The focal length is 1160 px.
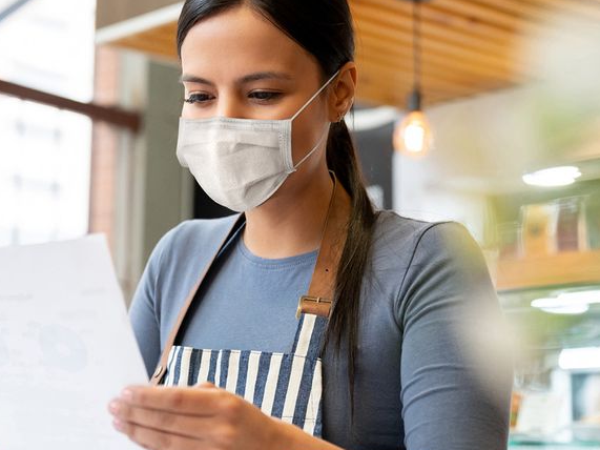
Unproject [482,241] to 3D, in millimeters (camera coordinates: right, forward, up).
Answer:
(535, 3482, -48)

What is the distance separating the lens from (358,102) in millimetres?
4454

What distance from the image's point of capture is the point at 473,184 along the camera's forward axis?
386 centimetres

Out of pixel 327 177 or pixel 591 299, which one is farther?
pixel 591 299

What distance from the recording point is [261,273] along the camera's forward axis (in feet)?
4.70

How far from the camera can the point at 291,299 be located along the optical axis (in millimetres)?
1390

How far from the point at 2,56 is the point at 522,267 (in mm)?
4054

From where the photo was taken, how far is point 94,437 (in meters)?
0.96

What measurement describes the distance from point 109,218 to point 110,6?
299 cm

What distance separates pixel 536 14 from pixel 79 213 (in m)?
3.68

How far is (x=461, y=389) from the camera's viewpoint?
3.77ft

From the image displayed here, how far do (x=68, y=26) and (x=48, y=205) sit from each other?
1.10m

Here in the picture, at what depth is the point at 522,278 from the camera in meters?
3.21

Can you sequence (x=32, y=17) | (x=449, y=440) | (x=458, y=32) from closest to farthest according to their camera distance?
1. (x=449, y=440)
2. (x=458, y=32)
3. (x=32, y=17)

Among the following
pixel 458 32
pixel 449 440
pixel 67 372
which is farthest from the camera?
pixel 458 32

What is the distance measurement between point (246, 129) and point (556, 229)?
2.03 meters

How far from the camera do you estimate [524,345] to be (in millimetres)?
3123

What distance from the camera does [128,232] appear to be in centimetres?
636

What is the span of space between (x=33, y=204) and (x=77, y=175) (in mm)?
308

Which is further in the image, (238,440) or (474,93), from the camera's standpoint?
(474,93)

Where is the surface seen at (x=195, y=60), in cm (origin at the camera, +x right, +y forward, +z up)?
(-12, 137, 19)

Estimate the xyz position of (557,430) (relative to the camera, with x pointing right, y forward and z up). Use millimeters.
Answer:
(660, 3055, -529)

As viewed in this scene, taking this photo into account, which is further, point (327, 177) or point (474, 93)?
point (474, 93)
